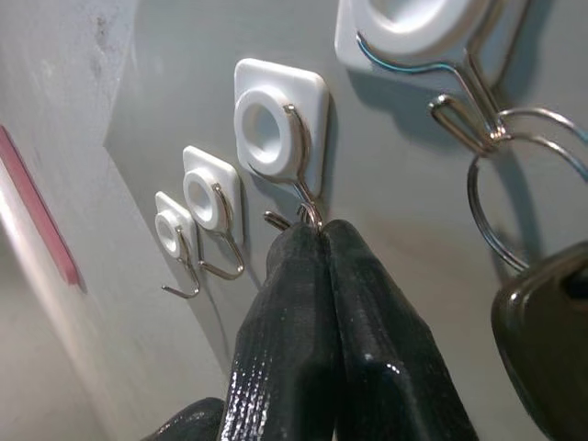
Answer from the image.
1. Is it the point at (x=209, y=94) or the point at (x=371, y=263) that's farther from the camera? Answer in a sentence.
Of the point at (x=209, y=94) and the point at (x=371, y=263), the more remote from the camera is the point at (x=209, y=94).
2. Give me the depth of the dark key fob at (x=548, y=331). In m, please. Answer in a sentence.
Measured from the camera, the dark key fob at (x=548, y=331) is 0.058 m away.
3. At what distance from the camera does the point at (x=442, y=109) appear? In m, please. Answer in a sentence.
The z-distance from the camera to the point at (x=442, y=109) is 0.074 m.
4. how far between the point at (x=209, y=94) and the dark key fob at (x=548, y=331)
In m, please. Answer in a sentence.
Measured point to point, the point at (x=209, y=94) and the dark key fob at (x=548, y=331) are 0.129 m apart.
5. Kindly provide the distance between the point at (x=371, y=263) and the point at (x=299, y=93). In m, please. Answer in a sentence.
Between the point at (x=371, y=263) and the point at (x=299, y=93), the distance is 0.052 m.
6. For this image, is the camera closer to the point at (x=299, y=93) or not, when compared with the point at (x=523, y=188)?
No
